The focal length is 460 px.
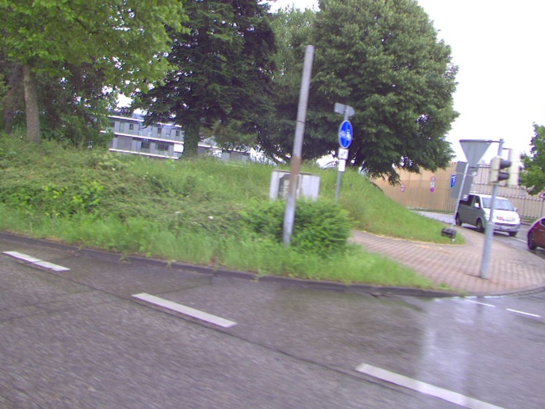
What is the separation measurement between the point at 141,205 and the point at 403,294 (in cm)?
534

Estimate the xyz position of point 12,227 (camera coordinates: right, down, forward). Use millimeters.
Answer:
(-4935, 423, 8451)

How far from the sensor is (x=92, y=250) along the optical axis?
791cm

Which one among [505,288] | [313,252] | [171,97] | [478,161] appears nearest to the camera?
[313,252]

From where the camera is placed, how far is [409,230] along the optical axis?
16.2 meters

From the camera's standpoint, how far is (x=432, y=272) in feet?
34.5

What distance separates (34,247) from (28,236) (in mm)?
508

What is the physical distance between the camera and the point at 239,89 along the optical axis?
2352 cm

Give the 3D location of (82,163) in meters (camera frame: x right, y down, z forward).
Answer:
(-4.51, -0.94, 10.59)

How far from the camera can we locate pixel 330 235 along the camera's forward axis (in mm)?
8909

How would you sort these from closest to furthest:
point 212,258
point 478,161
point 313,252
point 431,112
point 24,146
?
point 212,258
point 313,252
point 478,161
point 24,146
point 431,112

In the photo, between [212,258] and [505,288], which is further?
[505,288]

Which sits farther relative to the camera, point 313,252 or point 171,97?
point 171,97

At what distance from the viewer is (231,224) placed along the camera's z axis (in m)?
9.17

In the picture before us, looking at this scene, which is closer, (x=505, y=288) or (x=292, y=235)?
(x=292, y=235)

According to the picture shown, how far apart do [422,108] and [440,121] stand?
1.21m

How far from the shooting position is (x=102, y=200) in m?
9.31

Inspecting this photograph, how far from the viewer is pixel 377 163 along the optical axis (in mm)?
29564

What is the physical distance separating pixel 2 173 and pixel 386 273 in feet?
27.8

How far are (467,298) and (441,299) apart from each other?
866 mm

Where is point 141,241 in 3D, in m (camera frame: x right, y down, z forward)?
(-2.31, 0.63, 8.00)

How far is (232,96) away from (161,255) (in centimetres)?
1648

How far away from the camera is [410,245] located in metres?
13.9
